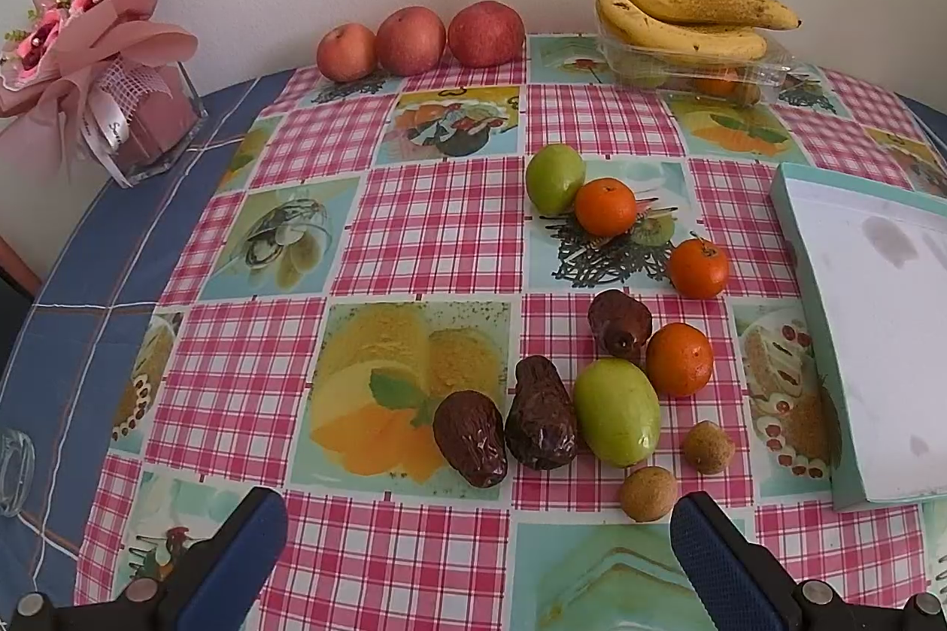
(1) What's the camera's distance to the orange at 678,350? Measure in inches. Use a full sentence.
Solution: The orange at 678,350 appears at a camera distance of 8 inches.
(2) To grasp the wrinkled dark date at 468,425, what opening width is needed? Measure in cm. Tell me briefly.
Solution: The wrinkled dark date at 468,425 is roughly 3 centimetres across.
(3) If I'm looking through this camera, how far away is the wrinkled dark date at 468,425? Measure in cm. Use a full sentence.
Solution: The range from the camera to the wrinkled dark date at 468,425 is 20 centimetres.
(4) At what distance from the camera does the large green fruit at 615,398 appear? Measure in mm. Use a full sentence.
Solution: From the viewpoint of this photo, the large green fruit at 615,398 is 192 millimetres away.
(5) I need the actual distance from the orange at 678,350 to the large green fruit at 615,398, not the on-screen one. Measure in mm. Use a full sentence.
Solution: The distance of the orange at 678,350 from the large green fruit at 615,398 is about 43 millimetres.
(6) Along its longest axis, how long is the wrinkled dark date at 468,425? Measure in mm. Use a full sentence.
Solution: Tip to tip, the wrinkled dark date at 468,425 measures about 43 millimetres.
